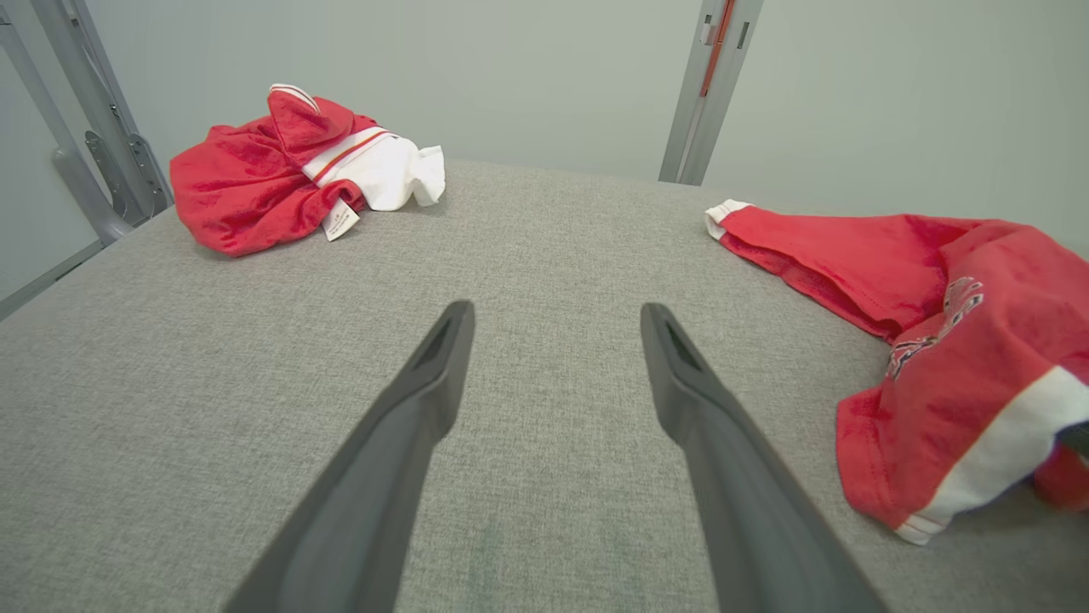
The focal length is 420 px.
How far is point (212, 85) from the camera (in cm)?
69.0
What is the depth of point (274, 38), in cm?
64.2
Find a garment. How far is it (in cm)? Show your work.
Location: (282, 175)
Edge pixels: (173, 185), (411, 143)
Span in the image = sqrt((411 - 173)**2 + (185 - 143)**2) = 242 px
Real span ~ 17.6 cm
Distance from the camera = focal length * real span / span in the image = 420 * 17.6 / 242 = 30.5 cm
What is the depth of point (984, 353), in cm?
14.5
